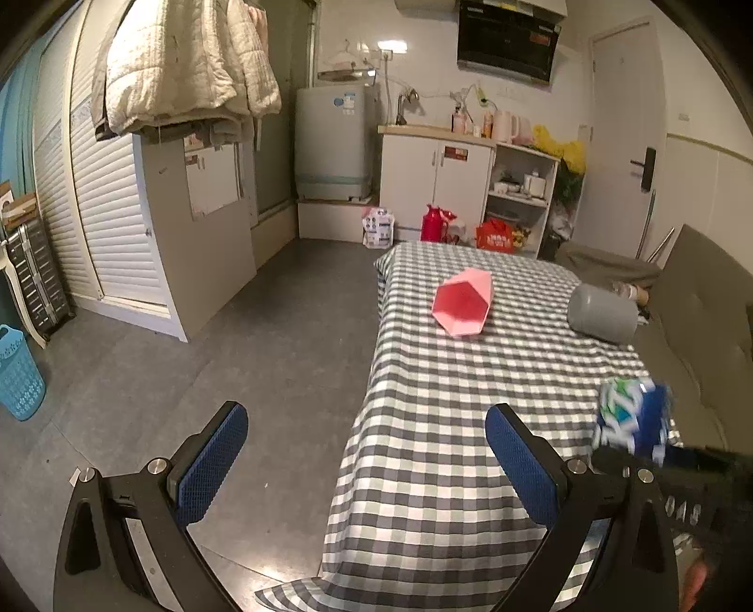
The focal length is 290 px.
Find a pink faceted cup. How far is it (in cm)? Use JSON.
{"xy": [464, 301], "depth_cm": 32.8}
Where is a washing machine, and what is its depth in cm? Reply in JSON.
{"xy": [333, 141], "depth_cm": 156.0}
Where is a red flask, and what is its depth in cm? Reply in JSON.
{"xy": [433, 224], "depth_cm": 151.6}
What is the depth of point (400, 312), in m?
0.359
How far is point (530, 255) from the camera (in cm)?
186.6
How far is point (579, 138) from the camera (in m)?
1.441
